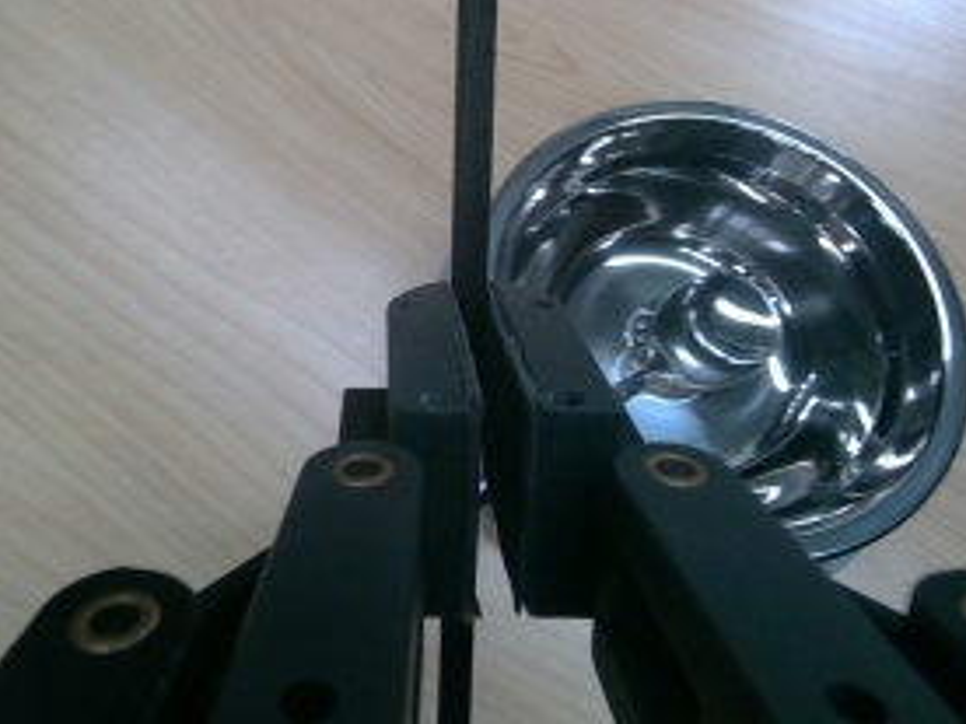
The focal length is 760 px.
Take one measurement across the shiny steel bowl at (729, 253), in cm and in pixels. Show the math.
Real size ≈ 13.3 cm
Edge pixels: (578, 127), (937, 485)
Size in pixels = √((937 − 578)² + (485 − 127)²) = 507 px
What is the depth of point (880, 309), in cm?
22.2
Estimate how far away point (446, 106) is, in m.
0.291
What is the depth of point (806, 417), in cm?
22.8
